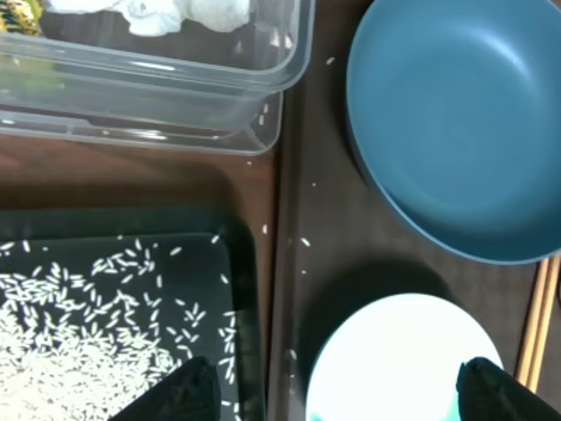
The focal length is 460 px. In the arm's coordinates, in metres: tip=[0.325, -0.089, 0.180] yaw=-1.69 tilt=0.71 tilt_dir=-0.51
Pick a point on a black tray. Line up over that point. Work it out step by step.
Black tray: pixel (208, 271)
Where the gripper would land: (236, 335)
Error right in the image: about -0.019 m
Error up in the image: about 0.037 m
Image right, in the arm's axes = (cos(yaw), sin(yaw)) = (cos(-1.69), sin(-1.69)) = (-0.119, -0.993)
Image up, in the arm's axes = (-sin(yaw), cos(yaw)) = (0.993, -0.119)
Move = error right * image right + error up * image up = -0.019 * (-0.119, -0.993) + 0.037 * (0.993, -0.119) = (0.039, 0.014) m
Target = tip + move = (0.325, -0.089) + (0.039, 0.014) = (0.364, -0.075) m
Distance to move = sqrt(0.039^2 + 0.014^2) = 0.041 m
Lined up to begin with (within 0.02 m)? 0.041 >= 0.02, so no
